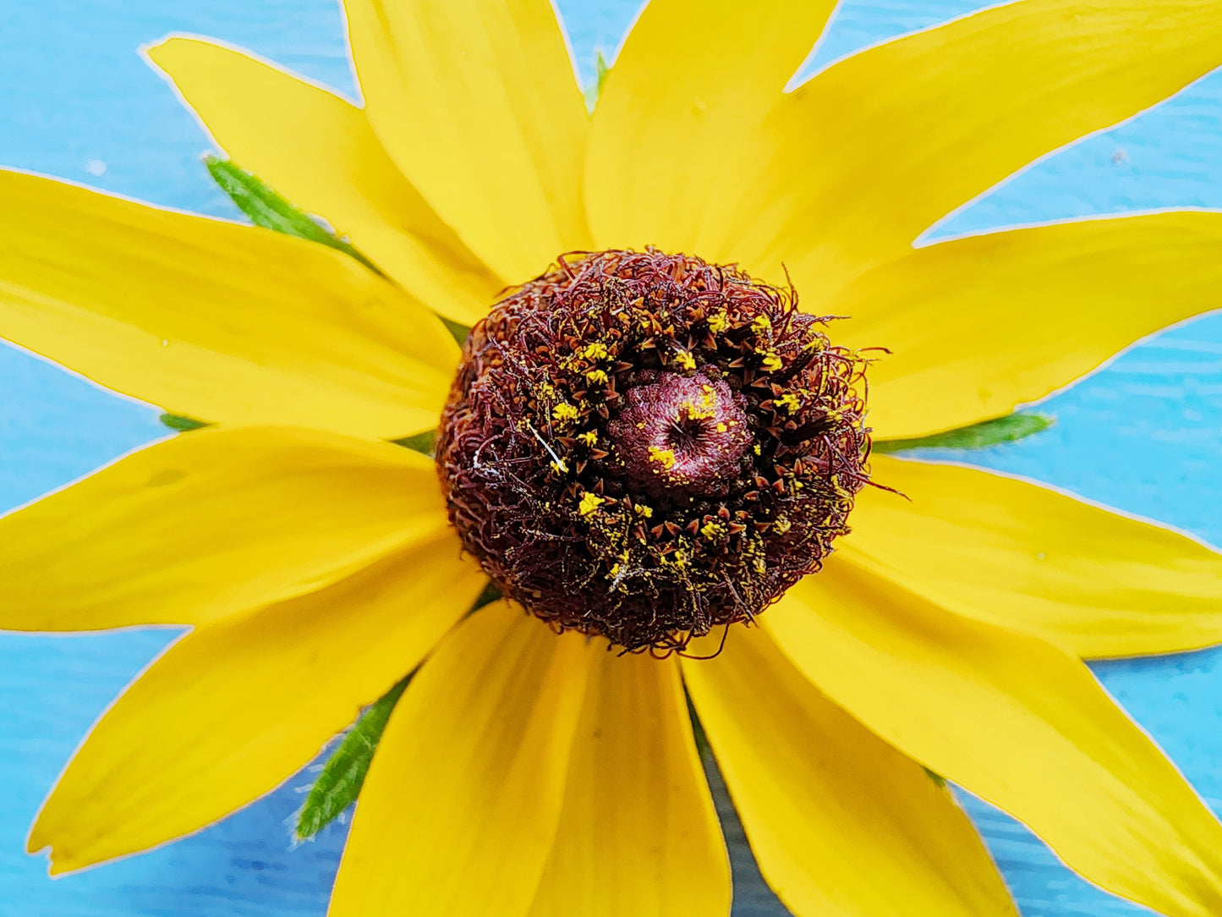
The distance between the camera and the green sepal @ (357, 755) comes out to 0.063 m.
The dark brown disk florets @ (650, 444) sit 0.054 m from the camera.
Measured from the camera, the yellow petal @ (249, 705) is 0.059 m away.
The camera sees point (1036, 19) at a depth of 0.060 m.
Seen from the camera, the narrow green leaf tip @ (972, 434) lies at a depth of 0.067 m.
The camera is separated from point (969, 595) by 0.063 m.
